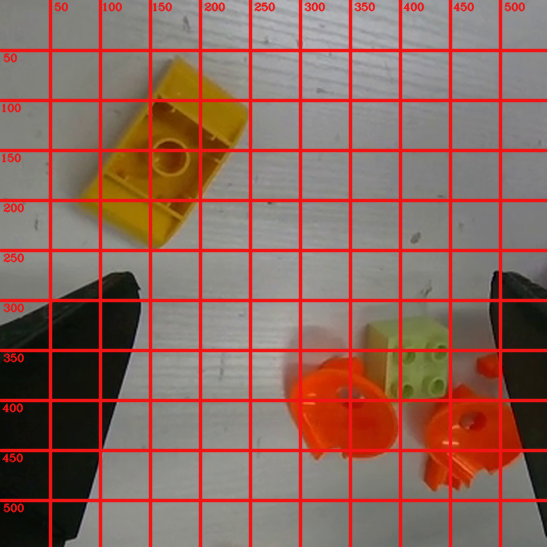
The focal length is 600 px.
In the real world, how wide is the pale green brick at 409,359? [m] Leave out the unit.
0.037
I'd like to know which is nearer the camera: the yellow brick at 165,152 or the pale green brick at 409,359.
yellow brick
